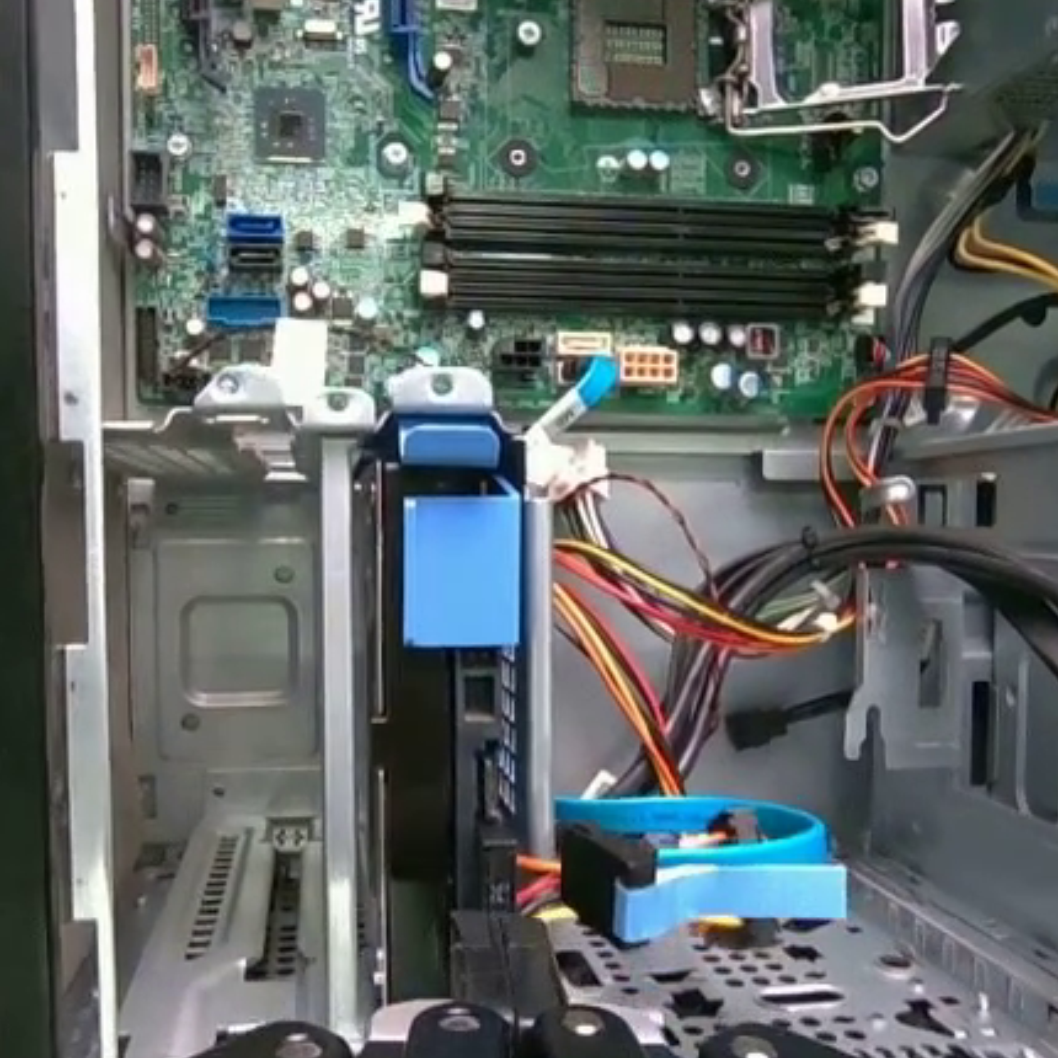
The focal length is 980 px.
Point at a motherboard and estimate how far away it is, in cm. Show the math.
Position in the image: (402, 171)
Endpoints: (129, 189), (879, 197)
Apparent size = √((879 - 129)² + (197 - 189)²) = 750 px
Real size ≈ 24.0 cm
Depth = focal length · real size / apparent size = 980 · 24.0 / 750 = 31.4 cm
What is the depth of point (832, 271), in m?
0.314
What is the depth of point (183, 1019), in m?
0.185
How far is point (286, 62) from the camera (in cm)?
29.6
